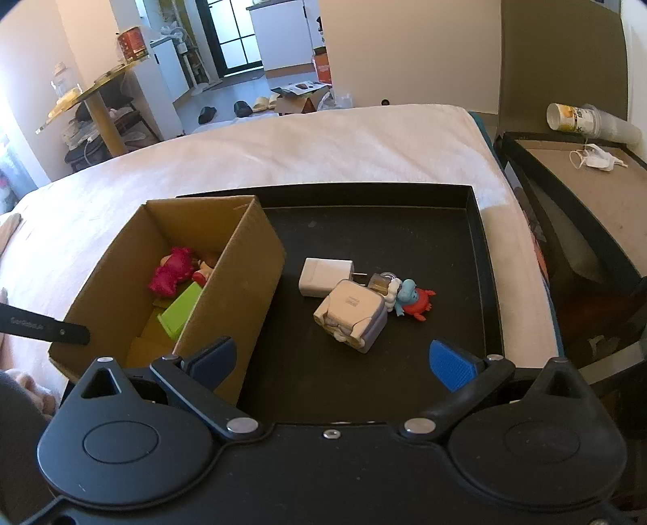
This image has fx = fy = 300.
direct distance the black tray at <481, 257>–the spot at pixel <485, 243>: 1.7 cm
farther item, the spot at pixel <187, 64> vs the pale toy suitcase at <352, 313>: The spot at pixel <187, 64>
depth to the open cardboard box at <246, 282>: 22.6 cm
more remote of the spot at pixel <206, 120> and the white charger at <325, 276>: The spot at pixel <206, 120>
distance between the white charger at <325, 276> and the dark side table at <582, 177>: 47.2 cm
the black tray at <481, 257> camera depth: 26.8 cm
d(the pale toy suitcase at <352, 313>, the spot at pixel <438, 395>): 9.6 cm
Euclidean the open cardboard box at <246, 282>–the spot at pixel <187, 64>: 331.3 cm
